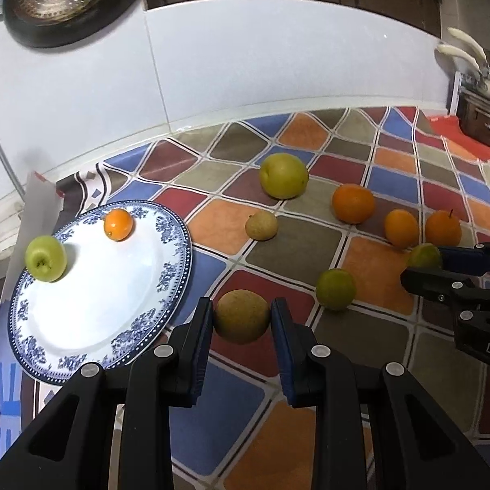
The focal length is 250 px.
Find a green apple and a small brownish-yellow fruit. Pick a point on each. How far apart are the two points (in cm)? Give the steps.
Green apple: at (283, 173), depth ≈ 23.6 cm
Small brownish-yellow fruit: at (240, 310), depth ≈ 11.4 cm
Offset across the image ≈ 10.7 cm
Depth offset = 23.6 − 11.4 = 12.2 cm
Distance = √(offset across the image² + depth offset²) = √(10.7² + 12.2²) = 16.2 cm
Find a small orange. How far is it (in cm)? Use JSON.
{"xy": [119, 223], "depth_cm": 23.1}
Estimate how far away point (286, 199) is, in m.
0.265
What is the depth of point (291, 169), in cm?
23.7
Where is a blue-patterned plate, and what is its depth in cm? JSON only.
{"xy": [117, 294], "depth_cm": 19.4}
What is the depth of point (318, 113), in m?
0.362
